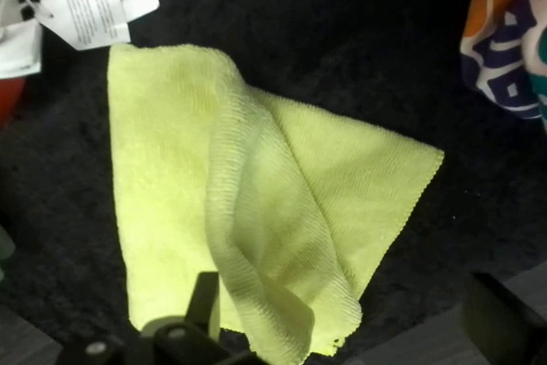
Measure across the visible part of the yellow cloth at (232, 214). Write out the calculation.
Real span ~ 15.7 cm
Opposite edges: (112, 160), (370, 276)
Apparent span = sqrt((370 - 112)**2 + (276 - 160)**2) = 283 px
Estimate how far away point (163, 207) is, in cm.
23.4
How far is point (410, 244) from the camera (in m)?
0.26
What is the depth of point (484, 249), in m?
0.26
